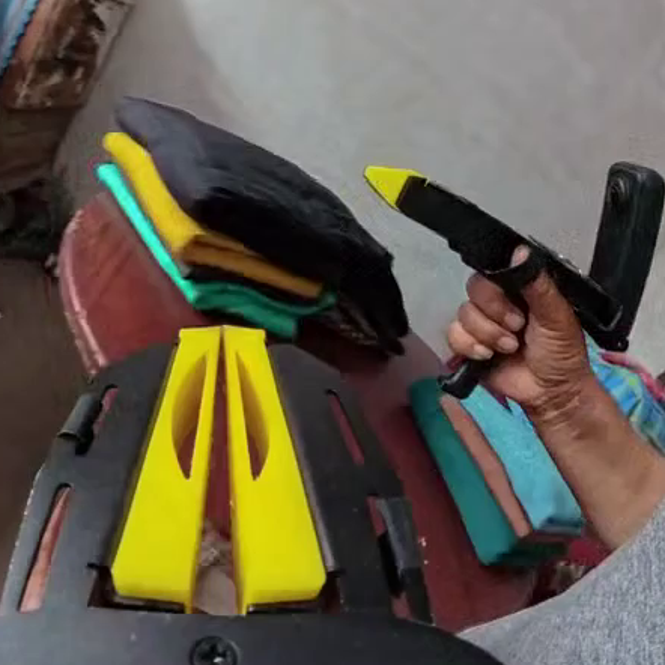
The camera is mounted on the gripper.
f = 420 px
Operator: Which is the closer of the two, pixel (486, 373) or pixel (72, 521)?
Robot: pixel (72, 521)
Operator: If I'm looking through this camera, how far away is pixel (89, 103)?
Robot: 5.1 ft
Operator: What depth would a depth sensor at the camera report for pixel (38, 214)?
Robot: 5.1 ft
